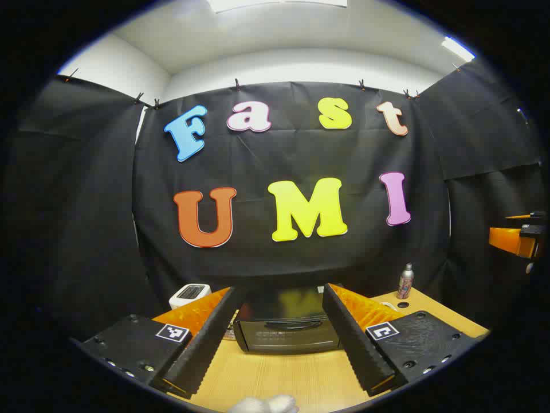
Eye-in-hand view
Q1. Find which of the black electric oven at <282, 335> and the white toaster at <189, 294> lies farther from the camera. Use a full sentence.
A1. Of the two, the black electric oven at <282, 335> and the white toaster at <189, 294>, the farther is the white toaster.

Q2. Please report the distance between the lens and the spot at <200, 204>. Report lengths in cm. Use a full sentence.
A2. From the lens, the spot at <200, 204> is about 80.1 centimetres away.

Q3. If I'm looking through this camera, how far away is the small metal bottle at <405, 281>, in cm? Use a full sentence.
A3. The range from the camera to the small metal bottle at <405, 281> is 52.3 centimetres.

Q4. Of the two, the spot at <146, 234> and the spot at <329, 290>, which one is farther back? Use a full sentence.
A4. Of the two, the spot at <146, 234> and the spot at <329, 290>, the farther is the spot at <146, 234>.

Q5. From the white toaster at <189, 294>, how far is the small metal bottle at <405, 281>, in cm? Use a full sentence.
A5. The estimated distance from the small metal bottle at <405, 281> to the white toaster at <189, 294> is 82.4 centimetres.

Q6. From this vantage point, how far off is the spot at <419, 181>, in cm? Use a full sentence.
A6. Relative to the camera, the spot at <419, 181> sits at a depth of 75.2 centimetres.

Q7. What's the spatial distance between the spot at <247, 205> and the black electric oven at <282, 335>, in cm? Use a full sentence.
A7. The estimated distance from the black electric oven at <282, 335> to the spot at <247, 205> is 59.6 centimetres.

